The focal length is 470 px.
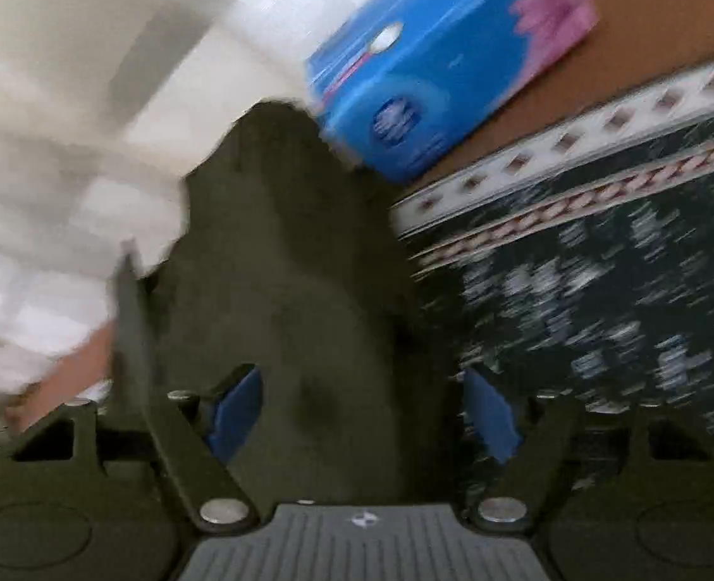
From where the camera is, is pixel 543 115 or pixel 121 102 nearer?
pixel 543 115

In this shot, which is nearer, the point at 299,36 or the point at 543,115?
the point at 543,115

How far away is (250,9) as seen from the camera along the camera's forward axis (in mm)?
231

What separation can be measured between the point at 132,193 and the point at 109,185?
0.022 metres

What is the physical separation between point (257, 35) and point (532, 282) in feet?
0.697

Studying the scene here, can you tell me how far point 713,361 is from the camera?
103 millimetres

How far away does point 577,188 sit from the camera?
0.154 m

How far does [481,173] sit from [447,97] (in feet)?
0.123

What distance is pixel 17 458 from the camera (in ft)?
0.204

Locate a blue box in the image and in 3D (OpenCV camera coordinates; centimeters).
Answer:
(441, 63), at (3.6, -9.6, 18.1)

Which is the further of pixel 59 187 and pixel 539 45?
pixel 59 187

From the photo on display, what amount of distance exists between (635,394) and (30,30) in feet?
1.183

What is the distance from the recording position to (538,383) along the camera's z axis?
142 mm

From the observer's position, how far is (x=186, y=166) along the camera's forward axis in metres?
0.337

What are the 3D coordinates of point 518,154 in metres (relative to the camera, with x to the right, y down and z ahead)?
(0.067, -0.055, 0.179)

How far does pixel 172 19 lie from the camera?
0.230 meters

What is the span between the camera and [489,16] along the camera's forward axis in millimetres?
167

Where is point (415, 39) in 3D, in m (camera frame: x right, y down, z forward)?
(0.024, -0.103, 0.173)
